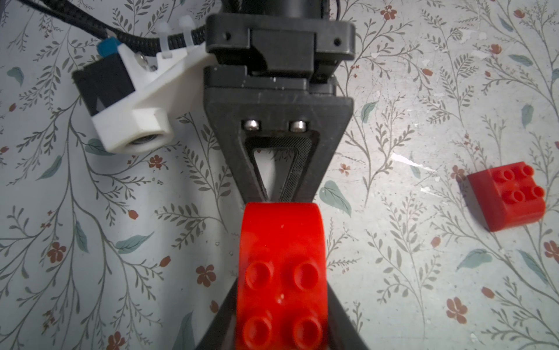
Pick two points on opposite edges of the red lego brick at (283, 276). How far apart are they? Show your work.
Physical size ≈ 3.1 cm
Edges: (238, 276), (326, 276)
Apparent size = 326 - 238 = 88 px
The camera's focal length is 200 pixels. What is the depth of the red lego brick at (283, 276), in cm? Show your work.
Distance = focal length * physical size / apparent size = 200 * 3.1 / 88 = 7.0 cm
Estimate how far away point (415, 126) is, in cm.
19.0
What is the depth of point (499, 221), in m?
0.16
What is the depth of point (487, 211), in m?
0.17
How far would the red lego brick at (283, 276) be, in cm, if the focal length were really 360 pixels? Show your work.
Distance = focal length * physical size / apparent size = 360 * 3.1 / 88 = 12.7 cm
